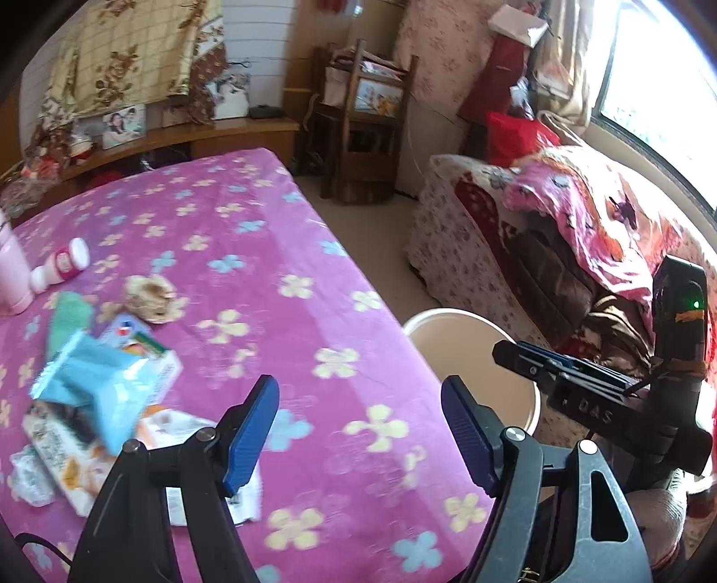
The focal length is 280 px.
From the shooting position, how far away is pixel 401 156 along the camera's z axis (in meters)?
1.437

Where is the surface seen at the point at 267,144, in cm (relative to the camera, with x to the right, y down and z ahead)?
(-46.3, -83.9, 118.0)

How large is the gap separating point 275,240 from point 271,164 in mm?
322

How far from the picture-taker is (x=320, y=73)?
116.1cm

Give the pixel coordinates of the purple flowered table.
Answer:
[278, 251]

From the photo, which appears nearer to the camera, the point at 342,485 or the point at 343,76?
the point at 342,485

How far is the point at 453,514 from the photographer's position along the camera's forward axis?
16.9 cm

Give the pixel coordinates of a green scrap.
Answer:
(67,319)

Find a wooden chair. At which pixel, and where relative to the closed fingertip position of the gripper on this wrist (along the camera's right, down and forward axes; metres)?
(359, 139), offset (0.007, -0.950, 1.168)

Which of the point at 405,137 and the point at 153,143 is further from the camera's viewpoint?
the point at 405,137

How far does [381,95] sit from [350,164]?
43.4 cm

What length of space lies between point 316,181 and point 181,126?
921mm

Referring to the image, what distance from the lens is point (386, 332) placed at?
0.290 metres

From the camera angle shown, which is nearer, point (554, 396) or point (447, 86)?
point (554, 396)

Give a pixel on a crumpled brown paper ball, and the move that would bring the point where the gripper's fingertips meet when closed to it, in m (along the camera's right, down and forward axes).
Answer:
[150, 292], offset (-0.206, -0.051, 0.087)

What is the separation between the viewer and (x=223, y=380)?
21.4 centimetres

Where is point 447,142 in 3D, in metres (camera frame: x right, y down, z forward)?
(0.530, -0.983, 1.364)

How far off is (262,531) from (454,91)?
72.22 inches

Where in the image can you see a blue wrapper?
(94, 381)

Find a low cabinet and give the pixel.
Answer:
(202, 139)

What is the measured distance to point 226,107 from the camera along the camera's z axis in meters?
1.098

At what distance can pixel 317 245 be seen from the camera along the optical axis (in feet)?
1.219

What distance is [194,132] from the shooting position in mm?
950
